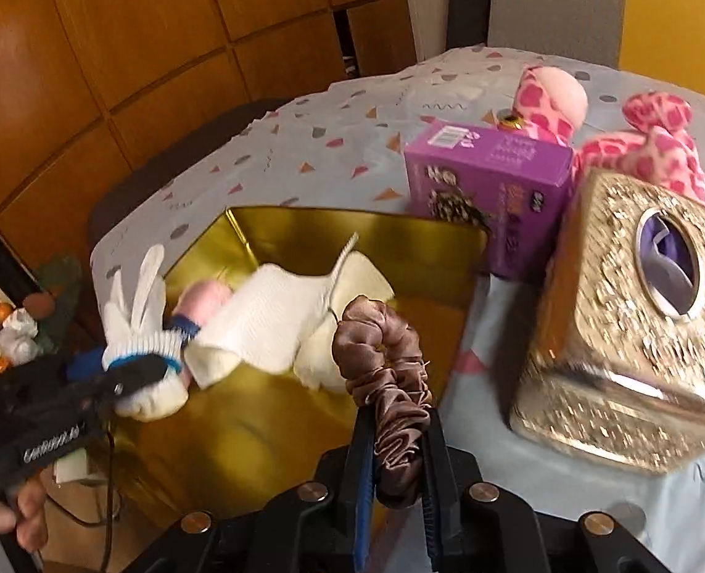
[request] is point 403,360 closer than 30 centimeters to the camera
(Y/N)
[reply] Y
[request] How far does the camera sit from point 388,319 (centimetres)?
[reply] 12.4 centimeters
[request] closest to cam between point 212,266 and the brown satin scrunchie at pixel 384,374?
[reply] The brown satin scrunchie at pixel 384,374
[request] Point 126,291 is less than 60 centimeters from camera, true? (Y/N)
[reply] Y
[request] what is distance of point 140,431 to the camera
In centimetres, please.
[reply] 27.8 centimeters
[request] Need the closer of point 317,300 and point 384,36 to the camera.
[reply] Point 317,300
